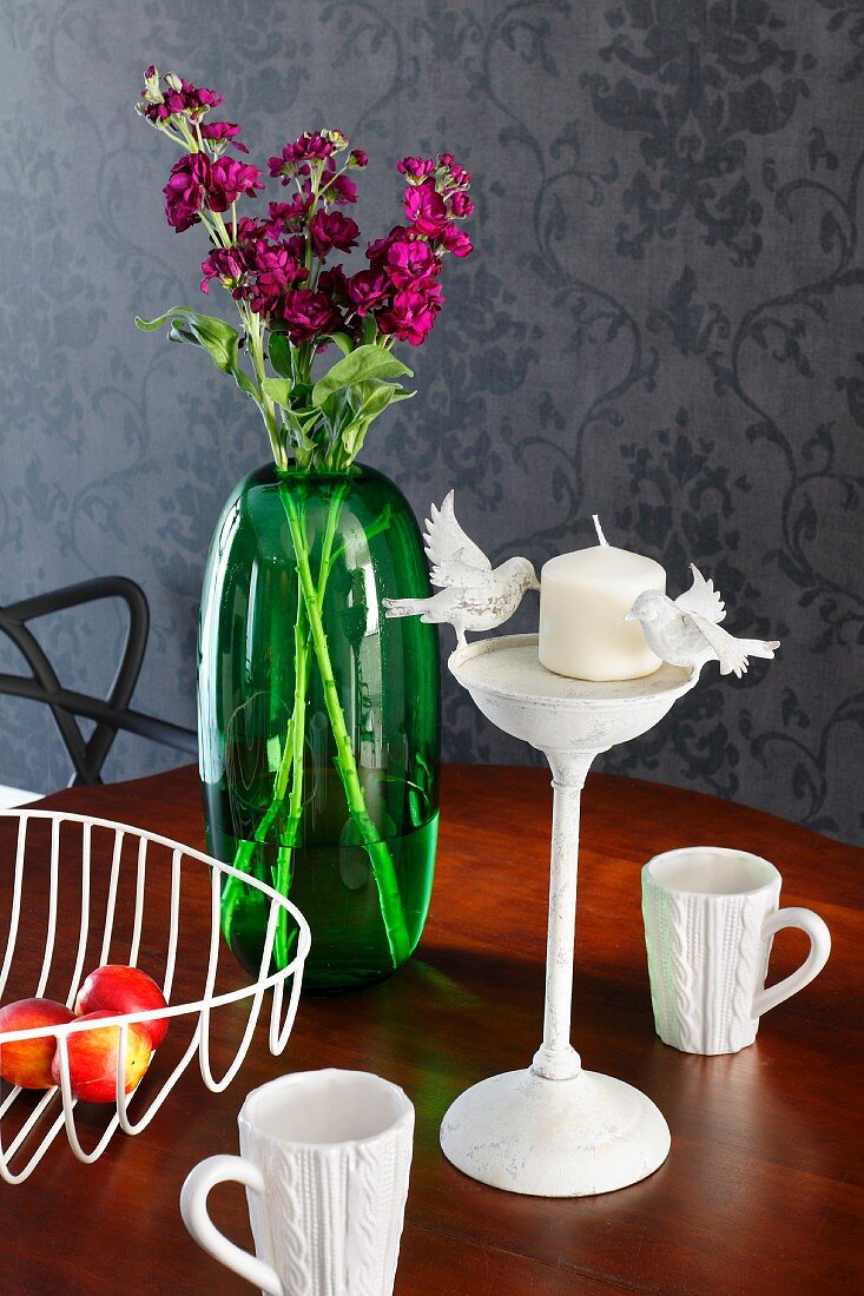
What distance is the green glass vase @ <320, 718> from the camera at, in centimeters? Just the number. 114.6
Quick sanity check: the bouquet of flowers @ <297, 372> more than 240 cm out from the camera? no
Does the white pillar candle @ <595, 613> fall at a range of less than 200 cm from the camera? yes
